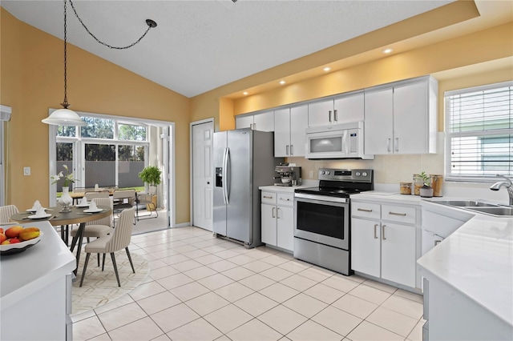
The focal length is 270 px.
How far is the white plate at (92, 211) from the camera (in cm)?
320.9
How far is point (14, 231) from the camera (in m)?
1.287
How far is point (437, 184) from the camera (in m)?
2.949
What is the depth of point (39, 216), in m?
2.798
